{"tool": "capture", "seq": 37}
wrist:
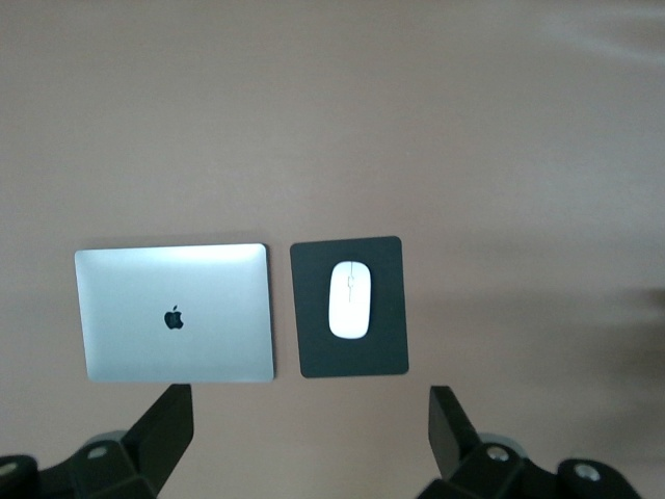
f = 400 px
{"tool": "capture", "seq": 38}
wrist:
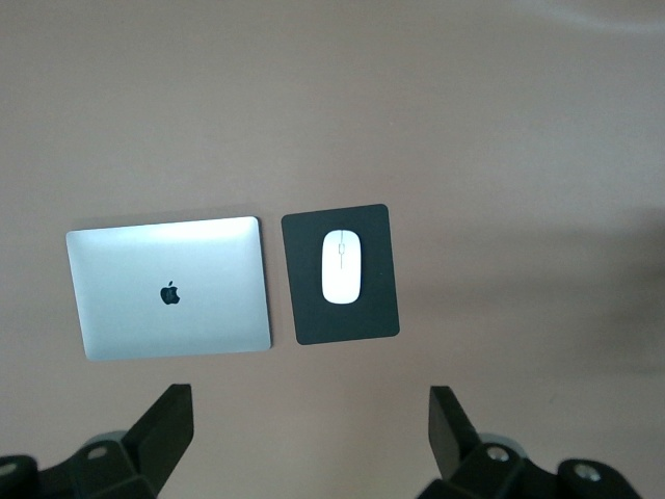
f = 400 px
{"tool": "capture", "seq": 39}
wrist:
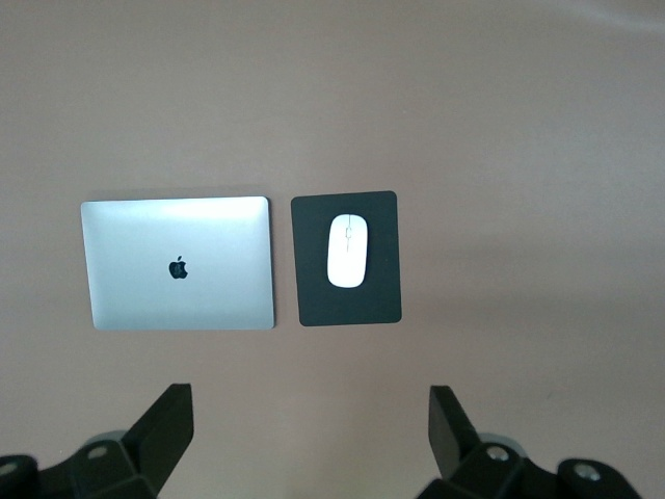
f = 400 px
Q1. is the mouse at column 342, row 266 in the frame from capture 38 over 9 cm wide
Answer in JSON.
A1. {"answer": false}

